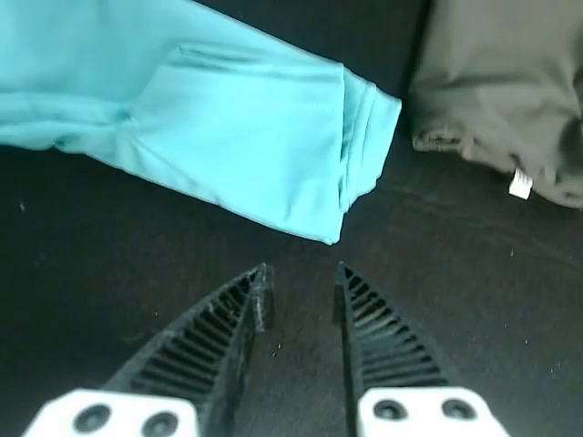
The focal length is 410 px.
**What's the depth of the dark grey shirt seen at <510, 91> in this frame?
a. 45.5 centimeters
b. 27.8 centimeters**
b

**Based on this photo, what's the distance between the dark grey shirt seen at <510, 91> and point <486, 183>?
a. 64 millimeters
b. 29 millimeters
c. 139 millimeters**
a

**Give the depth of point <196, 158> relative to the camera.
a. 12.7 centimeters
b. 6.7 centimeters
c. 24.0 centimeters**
c

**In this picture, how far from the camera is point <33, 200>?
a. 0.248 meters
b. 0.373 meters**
a

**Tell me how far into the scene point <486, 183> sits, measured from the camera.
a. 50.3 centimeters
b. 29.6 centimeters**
b

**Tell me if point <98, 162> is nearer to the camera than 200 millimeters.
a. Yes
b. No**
b

